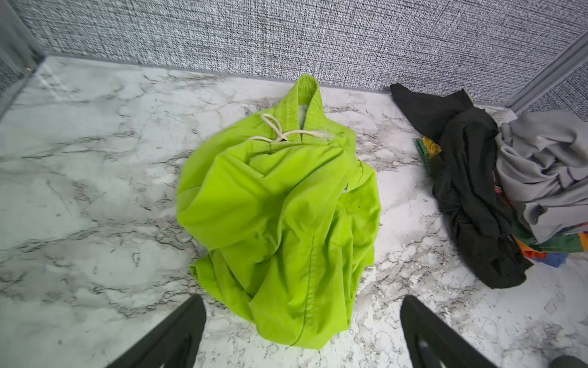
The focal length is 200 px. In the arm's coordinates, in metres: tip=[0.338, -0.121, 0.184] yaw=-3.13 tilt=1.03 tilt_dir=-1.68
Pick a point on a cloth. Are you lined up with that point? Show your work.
Cloth: at (297, 274)
Going straight down, the gripper lands at: (275, 316)
Gap right in the image ~ 0.021 m
Gap up in the image ~ 0.036 m
Image right, in the arm's axes = (cos(yaw), sin(yaw)) = (cos(-3.13), sin(-3.13)) = (-1.000, -0.012)
Image up, in the arm's axes = (-sin(yaw), cos(yaw)) = (0.012, -1.000)
Move = gap right * image right + gap up * image up = 0.021 * (-1.000, -0.012) + 0.036 * (0.012, -1.000) = (-0.021, -0.036) m
Target = tip + move = (0.338, -0.121) + (-0.021, -0.036) = (0.317, -0.157) m
Distance to move = sqrt((-0.021)**2 + (-0.036)**2) = 0.042 m
Lined up (within 0.02 m)? 0.042 >= 0.02, so no
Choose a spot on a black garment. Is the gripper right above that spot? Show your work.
Black garment: at (460, 138)
Going straight down, the gripper lands at: (275, 316)
Gap right in the image ~ 0.318 m
Gap up in the image ~ 0.255 m
Image right, in the arm's axes = (cos(yaw), sin(yaw)) = (cos(-3.13), sin(-3.13)) = (-1.000, -0.012)
Image up, in the arm's axes = (-sin(yaw), cos(yaw)) = (0.012, -1.000)
Move = gap right * image right + gap up * image up = 0.318 * (-1.000, -0.012) + 0.255 * (0.012, -1.000) = (-0.315, -0.259) m
Target = tip + move = (0.338, -0.121) + (-0.315, -0.259) = (0.023, -0.380) m
Distance to move = sqrt((-0.315)**2 + (-0.259)**2) = 0.408 m
Lined up (within 0.02 m)? 0.408 >= 0.02, so no
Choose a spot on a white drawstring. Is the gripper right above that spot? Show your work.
White drawstring: at (278, 129)
Going straight down, the gripper lands at: (275, 316)
Gap right in the image ~ -0.006 m
Gap up in the image ~ 0.237 m
Image right, in the arm's axes = (cos(yaw), sin(yaw)) = (cos(-3.13), sin(-3.13)) = (-1.000, -0.012)
Image up, in the arm's axes = (-sin(yaw), cos(yaw)) = (0.012, -1.000)
Move = gap right * image right + gap up * image up = -0.006 * (-1.000, -0.012) + 0.237 * (0.012, -1.000) = (0.009, -0.237) m
Target = tip + move = (0.338, -0.121) + (0.009, -0.237) = (0.347, -0.358) m
Distance to move = sqrt(0.009**2 + (-0.237)**2) = 0.237 m
Lined up (within 0.02 m)? 0.237 >= 0.02, so no
